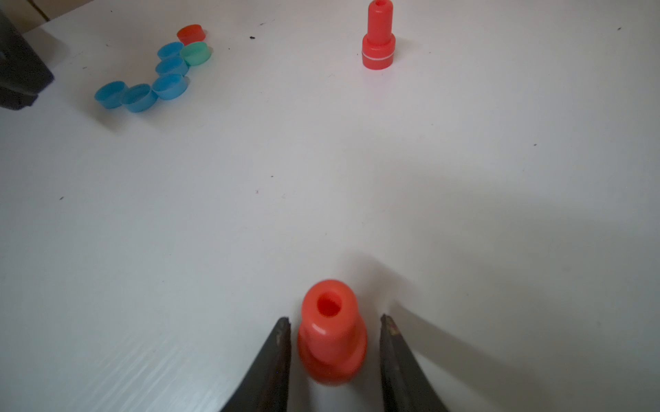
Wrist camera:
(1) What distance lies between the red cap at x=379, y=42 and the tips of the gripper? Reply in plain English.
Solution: Measured at the fingertips, my distance to the red cap at x=379, y=42 is 0.190 m.
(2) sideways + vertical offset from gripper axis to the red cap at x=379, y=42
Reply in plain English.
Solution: The alignment correction needed for the red cap at x=379, y=42 in the gripper's frame is 0.032 m right and 0.112 m up.
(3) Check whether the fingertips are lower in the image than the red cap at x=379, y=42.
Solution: Yes.
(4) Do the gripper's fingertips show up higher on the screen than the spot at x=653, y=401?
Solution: Yes.
